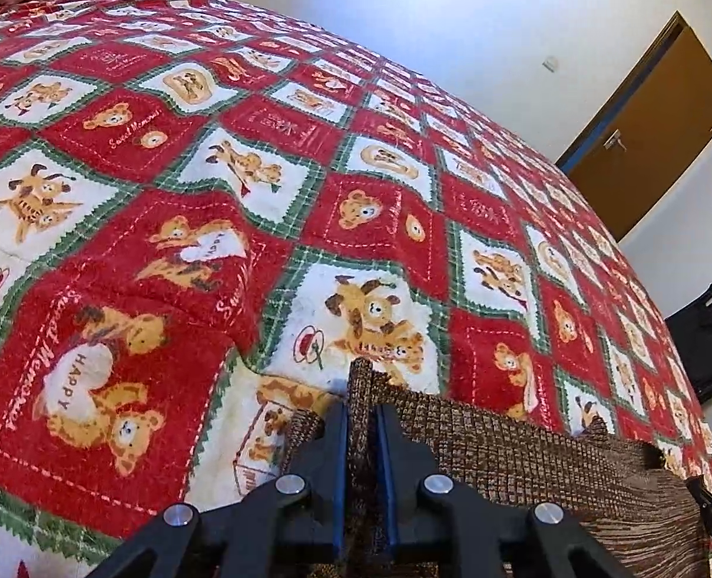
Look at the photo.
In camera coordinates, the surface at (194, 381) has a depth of 108 millimeters.
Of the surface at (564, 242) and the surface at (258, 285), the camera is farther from the surface at (564, 242).
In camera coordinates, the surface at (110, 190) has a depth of 152 millimeters.
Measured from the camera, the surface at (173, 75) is 254 millimeters away.
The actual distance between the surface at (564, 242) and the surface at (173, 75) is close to 494 millimeters.
